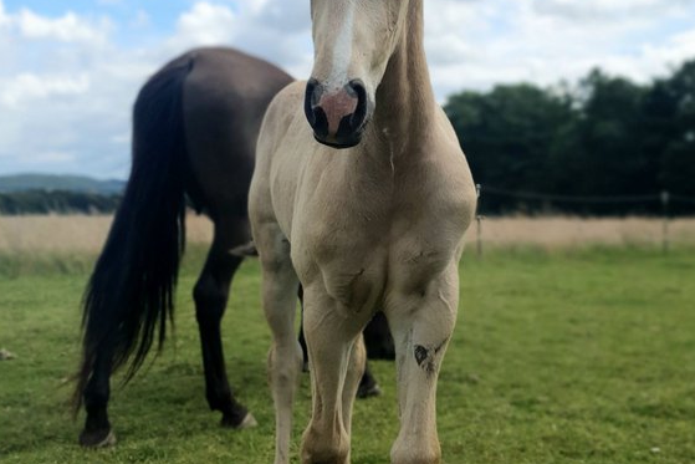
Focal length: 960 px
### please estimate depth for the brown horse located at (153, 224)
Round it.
about 332 centimeters

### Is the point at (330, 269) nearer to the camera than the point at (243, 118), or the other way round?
the point at (330, 269)

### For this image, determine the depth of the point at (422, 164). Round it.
about 195 centimeters

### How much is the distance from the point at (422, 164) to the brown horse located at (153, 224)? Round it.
about 161 centimeters

